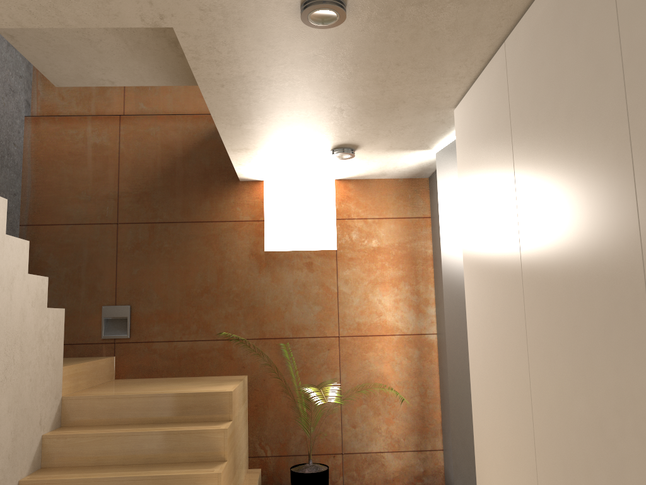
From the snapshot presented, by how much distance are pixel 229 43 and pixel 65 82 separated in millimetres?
1567

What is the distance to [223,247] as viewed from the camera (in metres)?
4.63

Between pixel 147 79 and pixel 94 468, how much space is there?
228 cm

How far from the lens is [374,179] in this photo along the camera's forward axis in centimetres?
476

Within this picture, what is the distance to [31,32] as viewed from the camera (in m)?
2.82

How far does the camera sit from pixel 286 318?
15.0 ft

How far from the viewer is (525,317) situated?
2.23 meters

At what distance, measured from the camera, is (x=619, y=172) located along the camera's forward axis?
1.56 meters

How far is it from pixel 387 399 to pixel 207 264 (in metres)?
1.83

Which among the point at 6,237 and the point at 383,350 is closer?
the point at 6,237

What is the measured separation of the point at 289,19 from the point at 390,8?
1.29ft

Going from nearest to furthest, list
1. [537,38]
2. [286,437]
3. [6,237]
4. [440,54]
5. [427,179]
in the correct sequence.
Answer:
[537,38] → [440,54] → [6,237] → [286,437] → [427,179]

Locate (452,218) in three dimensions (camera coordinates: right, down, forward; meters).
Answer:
(0.85, -0.16, 3.70)

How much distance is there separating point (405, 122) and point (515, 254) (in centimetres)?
137

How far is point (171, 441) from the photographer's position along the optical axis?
3211 mm

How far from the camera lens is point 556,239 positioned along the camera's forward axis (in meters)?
1.94

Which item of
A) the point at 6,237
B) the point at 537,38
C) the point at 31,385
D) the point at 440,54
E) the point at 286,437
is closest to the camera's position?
the point at 537,38

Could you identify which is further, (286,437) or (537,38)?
(286,437)

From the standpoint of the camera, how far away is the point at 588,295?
68.4 inches

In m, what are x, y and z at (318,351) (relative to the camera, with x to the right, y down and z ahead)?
(-0.03, 0.88, 4.54)

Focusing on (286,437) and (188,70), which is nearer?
(188,70)

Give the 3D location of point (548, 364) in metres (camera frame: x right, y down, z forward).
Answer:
(0.82, 0.44, 2.03)

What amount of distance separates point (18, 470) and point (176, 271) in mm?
1962
